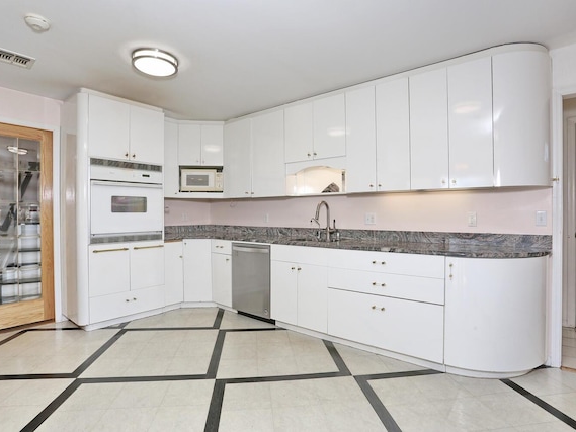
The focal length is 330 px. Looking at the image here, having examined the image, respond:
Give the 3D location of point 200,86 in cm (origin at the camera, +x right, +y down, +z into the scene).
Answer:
(-83, -124, 315)

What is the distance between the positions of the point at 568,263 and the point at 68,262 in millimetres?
5113

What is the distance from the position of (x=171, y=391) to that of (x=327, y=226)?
2.04 m

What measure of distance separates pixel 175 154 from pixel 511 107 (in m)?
3.53

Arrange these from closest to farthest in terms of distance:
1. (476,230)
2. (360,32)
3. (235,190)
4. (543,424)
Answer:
(543,424)
(360,32)
(476,230)
(235,190)

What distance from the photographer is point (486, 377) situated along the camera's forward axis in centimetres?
225

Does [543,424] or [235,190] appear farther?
[235,190]

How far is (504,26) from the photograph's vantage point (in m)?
2.13

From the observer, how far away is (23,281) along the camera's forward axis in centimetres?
343

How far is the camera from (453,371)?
7.62 feet

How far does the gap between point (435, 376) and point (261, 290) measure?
1790mm

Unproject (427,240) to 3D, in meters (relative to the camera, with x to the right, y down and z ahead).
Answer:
(1.28, 0.22, 2.97)

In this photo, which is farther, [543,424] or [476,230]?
[476,230]

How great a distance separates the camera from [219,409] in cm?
195

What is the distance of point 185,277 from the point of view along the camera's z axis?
3.98 m

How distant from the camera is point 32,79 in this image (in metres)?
3.01

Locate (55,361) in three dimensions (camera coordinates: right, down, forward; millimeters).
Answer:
(-1805, 1131, 2577)

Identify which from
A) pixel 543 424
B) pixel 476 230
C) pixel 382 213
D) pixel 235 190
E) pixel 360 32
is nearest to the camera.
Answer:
pixel 543 424

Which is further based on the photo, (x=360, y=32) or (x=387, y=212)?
(x=387, y=212)

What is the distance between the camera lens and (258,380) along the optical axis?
7.42ft

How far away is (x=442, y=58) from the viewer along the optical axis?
2.55m

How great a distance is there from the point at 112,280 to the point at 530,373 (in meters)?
3.71

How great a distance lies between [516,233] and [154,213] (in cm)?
349
